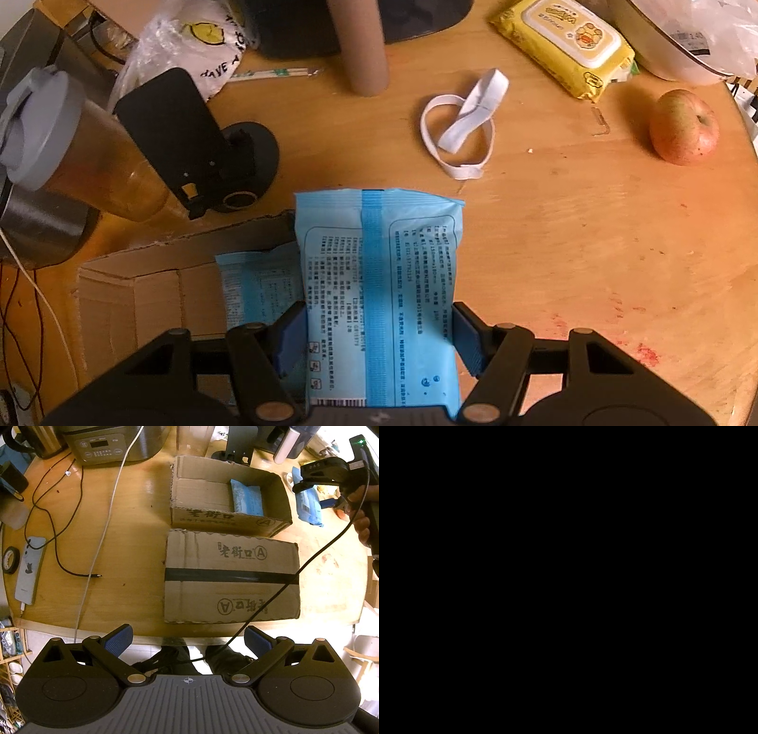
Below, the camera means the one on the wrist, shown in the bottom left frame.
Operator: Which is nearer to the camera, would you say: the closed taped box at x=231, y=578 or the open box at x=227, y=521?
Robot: The closed taped box.
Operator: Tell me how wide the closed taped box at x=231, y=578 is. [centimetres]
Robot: 13 cm.
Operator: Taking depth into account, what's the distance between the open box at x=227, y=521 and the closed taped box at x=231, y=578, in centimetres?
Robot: 12 cm.
